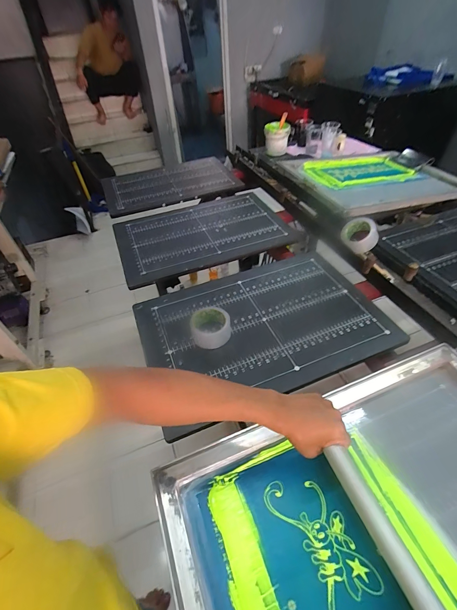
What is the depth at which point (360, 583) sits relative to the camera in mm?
407

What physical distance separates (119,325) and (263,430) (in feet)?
4.920

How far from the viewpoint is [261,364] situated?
0.663 m

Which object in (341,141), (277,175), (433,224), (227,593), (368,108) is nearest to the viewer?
(227,593)

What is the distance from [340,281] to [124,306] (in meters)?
1.355

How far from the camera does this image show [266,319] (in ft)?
2.475

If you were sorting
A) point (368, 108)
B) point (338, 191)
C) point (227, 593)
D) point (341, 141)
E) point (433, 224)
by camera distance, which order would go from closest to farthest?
point (227, 593) → point (433, 224) → point (338, 191) → point (341, 141) → point (368, 108)

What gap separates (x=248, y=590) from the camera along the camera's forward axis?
0.406m

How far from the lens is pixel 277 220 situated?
42.47 inches

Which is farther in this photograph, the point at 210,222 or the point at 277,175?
the point at 277,175

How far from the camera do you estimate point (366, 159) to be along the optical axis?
1.327 metres

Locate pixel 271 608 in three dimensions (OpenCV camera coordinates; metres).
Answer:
(0.058, 0.406, 0.393)

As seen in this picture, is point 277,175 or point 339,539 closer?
point 339,539

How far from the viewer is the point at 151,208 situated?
1.217 m

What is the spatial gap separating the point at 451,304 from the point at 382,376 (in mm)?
303

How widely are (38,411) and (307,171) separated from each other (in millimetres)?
1252

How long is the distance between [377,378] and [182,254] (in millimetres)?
658

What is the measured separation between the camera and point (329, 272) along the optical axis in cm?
86.3

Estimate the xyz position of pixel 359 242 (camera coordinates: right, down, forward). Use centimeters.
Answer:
(38.9, -18.5, 87.1)

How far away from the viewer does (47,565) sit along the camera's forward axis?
9.19 inches

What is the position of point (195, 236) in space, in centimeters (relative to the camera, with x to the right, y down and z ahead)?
(-11.6, -23.8, 102.9)

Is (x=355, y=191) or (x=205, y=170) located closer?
(x=355, y=191)

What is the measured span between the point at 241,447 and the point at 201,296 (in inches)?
16.57
